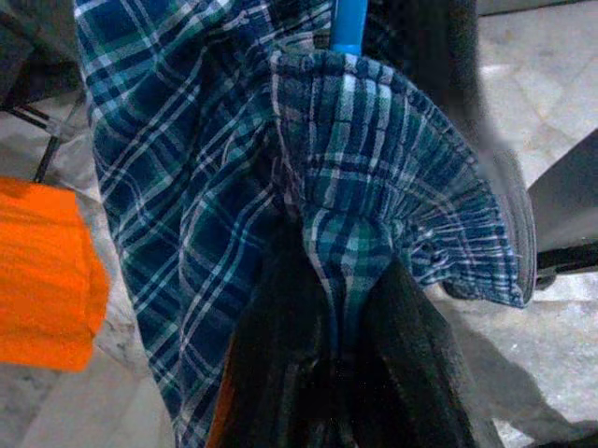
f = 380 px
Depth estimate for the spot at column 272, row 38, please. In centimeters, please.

10.9 cm or so.

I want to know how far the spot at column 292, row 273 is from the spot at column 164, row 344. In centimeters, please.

Somewhere around 7.5 cm.

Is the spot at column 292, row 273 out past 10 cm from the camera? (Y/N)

N

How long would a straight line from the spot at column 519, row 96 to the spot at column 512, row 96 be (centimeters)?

Just about 1.3 cm.

